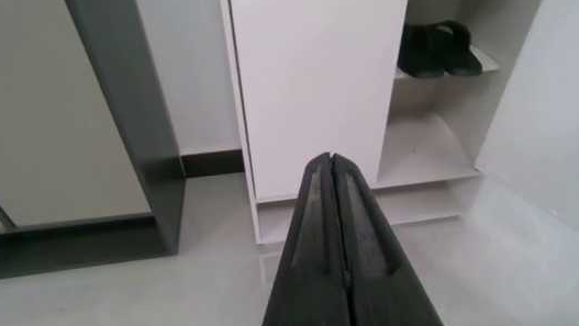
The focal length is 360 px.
Q: distance between the pale floor @ <171, 298> and the spot at pixel <218, 147>?
=> 35.6 centimeters
How far into the scene is the pale floor @ <171, 298>, counting from the camera?
=> 63.8 centimeters
Is the spot at pixel <152, 43> nearer the camera than the spot at pixel <218, 147> is? Reply YES or NO.
=> YES
Need the farther of the spot at pixel <189, 248> and the spot at pixel <113, 197> from the camera.
=> The spot at pixel <189, 248>
Checking: how far is the spot at pixel <185, 122> from the spot at pixel <255, 244>?
=> 31.3 centimeters
Give me the depth of the spot at pixel <255, 244>.
=> 72.1 centimeters
distance from camera to the spot at pixel <164, 222>?
=> 65.2 centimeters
Report the depth value at the spot at pixel <185, 122>.
=> 80.6 centimeters
